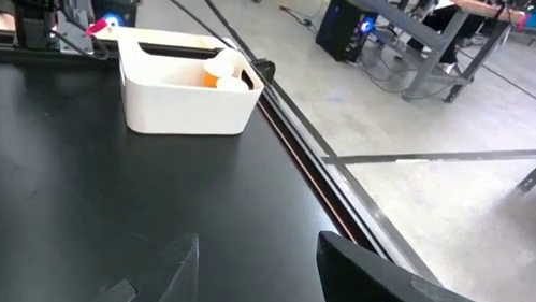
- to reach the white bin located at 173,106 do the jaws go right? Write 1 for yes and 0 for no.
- 0
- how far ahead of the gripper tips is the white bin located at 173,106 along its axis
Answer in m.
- 0.38 meters.
